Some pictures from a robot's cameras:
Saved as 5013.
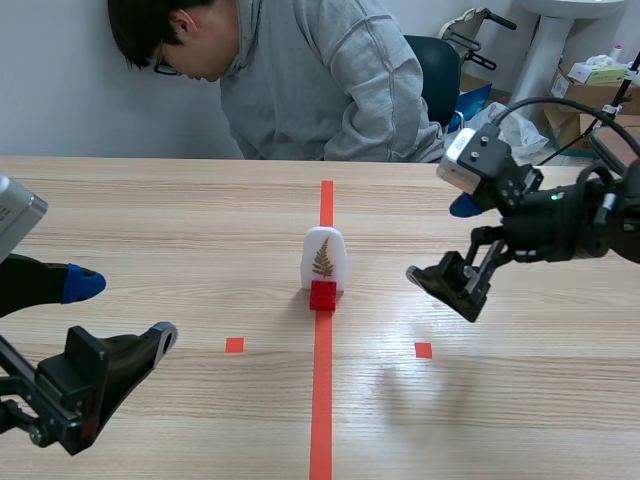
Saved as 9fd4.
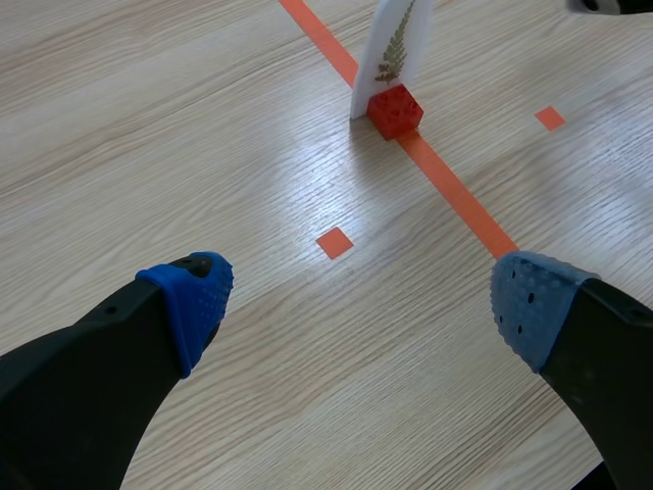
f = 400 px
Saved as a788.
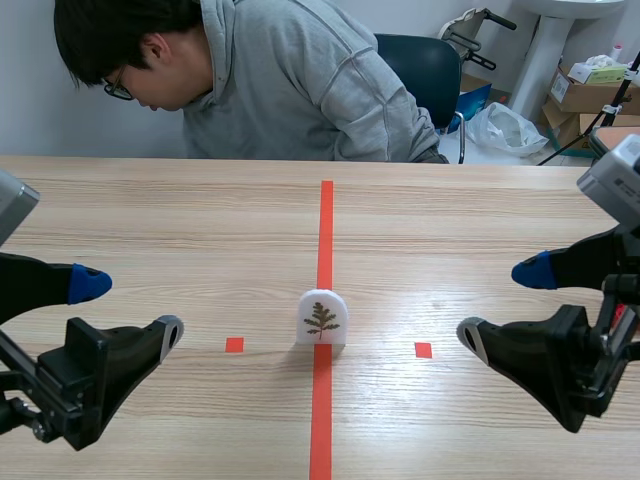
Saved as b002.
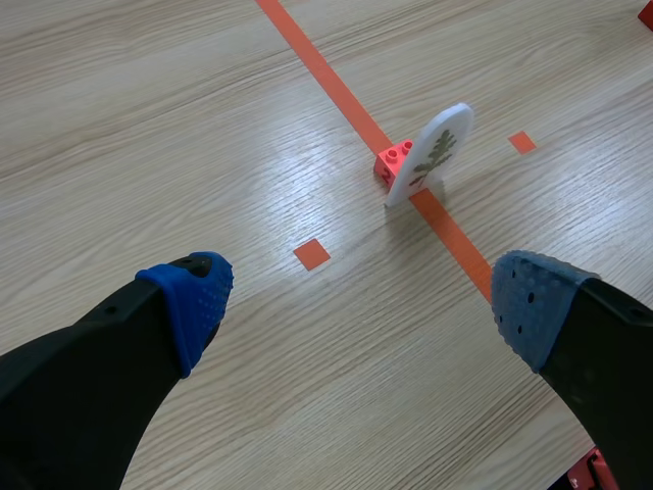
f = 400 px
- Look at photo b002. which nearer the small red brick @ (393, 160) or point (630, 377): point (630, 377)
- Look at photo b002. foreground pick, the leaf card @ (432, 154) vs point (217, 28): leaf card @ (432, 154)
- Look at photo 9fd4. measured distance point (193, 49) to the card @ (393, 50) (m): 0.189
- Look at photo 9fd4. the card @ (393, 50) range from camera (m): 0.281
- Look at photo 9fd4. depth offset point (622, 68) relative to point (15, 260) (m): 0.065
